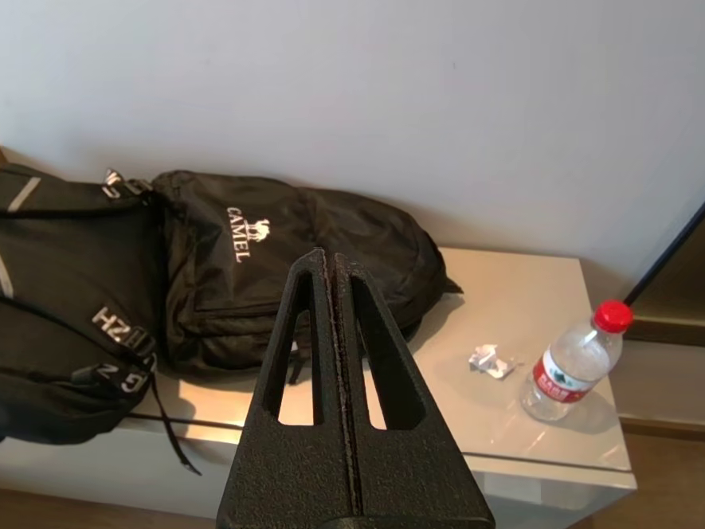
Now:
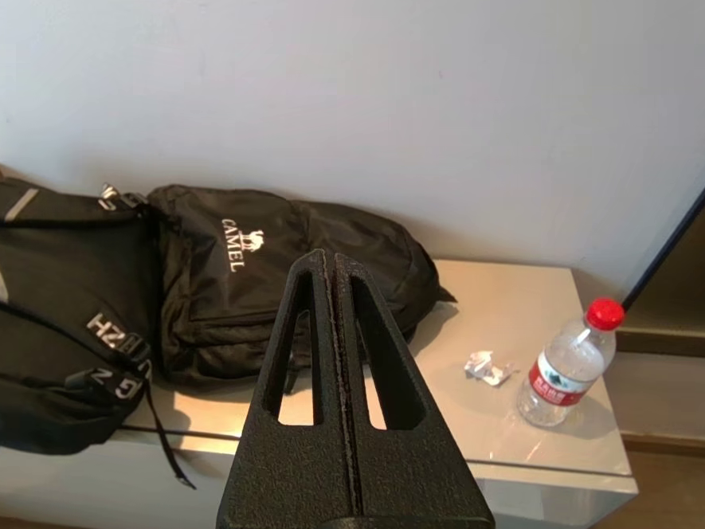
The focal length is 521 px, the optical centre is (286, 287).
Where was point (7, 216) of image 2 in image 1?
[10, 206]
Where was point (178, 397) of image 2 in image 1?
[183, 386]
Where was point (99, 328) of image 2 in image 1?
[104, 322]
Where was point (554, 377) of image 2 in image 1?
[558, 375]
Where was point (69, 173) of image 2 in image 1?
[72, 156]
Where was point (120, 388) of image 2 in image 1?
[126, 382]
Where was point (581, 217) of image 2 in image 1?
[593, 208]
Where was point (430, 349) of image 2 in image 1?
[435, 340]
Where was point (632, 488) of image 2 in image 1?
[630, 484]
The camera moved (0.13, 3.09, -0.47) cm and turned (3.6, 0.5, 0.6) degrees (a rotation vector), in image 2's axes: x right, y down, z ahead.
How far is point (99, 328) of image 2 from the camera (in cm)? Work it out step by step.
Same point in image 1: (104, 322)
Lens distortion: small
Corrected for the turn = (104, 322) rotated by (-3.6, -0.5, -0.6) degrees = (98, 357)
Disparity in y = 357 − 328 = 29 px
Pixels from centre = 357 − 287 = 70 px
Depth = (focal length × move down − pixels from centre × move ahead) ÷ disparity = (521 × 3.09 − 70 × (-0.47)) ÷ 29 = (1609.89 − (-32.9)) ÷ 29 = 1642.79 ÷ 29 = 56.6 cm
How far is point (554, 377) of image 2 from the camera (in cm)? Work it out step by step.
Same point in image 1: (558, 375)
Lens distortion: small
Corrected for the turn = (558, 375) rotated by (-3.6, -0.5, -0.6) degrees = (557, 406)
Disparity in y = 406 − 377 = 29 px
Pixels from centre = 406 − 287 = 119 px
Depth = (focal length × move down − pixels from centre × move ahead) ÷ disparity = (521 × 3.09 − 119 × (-0.47)) ÷ 29 = (1609.89 − (-55.93)) ÷ 29 = 1665.82 ÷ 29 = 57.4 cm
